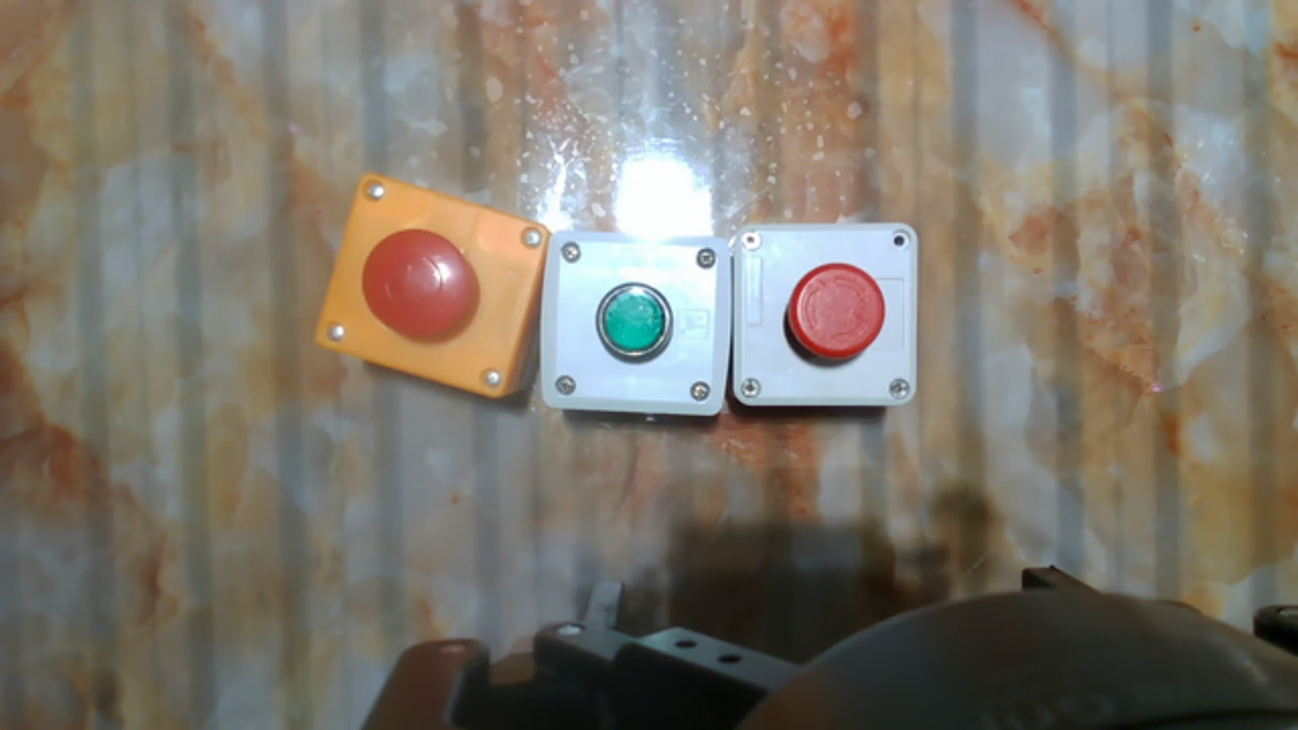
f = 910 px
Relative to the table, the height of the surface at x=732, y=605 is 0 inches.
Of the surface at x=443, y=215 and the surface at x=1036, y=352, the surface at x=443, y=215 is higher.
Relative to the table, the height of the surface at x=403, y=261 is 3 inches.
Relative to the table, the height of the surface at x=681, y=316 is 3 inches.
